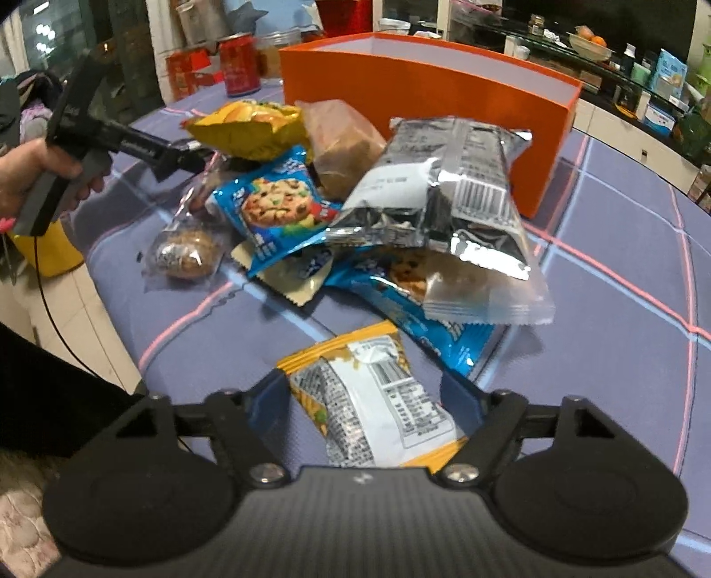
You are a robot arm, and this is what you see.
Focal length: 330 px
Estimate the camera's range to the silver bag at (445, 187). 0.144 meters
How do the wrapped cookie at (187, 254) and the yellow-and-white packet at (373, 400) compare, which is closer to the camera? the yellow-and-white packet
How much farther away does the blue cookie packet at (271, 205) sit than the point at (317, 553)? 0.147 meters
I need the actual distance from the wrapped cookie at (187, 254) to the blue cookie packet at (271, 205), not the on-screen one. 0.070 meters
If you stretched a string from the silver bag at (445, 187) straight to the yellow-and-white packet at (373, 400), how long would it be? 0.100 meters
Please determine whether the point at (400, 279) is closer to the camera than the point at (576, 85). yep
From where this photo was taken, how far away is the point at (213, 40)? 1.250 meters
